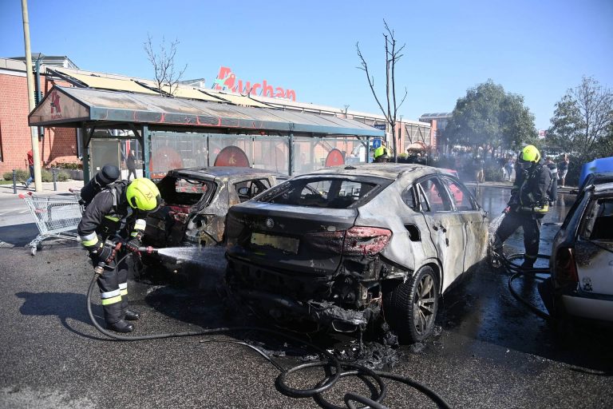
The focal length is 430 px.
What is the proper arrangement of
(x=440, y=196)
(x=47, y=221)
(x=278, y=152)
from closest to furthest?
(x=440, y=196) → (x=47, y=221) → (x=278, y=152)

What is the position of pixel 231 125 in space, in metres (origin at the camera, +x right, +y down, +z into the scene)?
(-1.88, -1.96, 10.67)

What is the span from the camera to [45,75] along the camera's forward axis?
65.1ft

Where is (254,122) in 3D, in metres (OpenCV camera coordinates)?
(-1.37, -2.14, 11.23)

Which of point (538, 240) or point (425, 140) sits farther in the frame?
point (425, 140)

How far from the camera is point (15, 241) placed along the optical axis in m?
8.48

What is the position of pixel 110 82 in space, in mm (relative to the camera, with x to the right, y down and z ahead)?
(-7224, -4487, 15797)

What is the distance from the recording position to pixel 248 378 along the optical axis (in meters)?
3.38

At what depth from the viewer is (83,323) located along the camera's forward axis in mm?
4496

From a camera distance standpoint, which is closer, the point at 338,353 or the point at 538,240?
the point at 338,353

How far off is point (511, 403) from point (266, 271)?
83.7 inches

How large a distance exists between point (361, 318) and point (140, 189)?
2537 millimetres

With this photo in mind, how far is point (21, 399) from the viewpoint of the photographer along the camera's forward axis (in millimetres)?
3100

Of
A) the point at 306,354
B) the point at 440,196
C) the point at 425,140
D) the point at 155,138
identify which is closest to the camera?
the point at 306,354

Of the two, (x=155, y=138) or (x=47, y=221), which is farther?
(x=155, y=138)

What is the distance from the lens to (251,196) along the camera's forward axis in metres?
6.33

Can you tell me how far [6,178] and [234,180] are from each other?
18.8 metres

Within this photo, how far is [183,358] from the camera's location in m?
3.71

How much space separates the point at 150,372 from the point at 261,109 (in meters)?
10.9

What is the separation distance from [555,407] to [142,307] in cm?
417

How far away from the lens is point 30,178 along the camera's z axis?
697 inches

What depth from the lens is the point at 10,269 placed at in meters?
6.53

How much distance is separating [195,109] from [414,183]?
750 cm
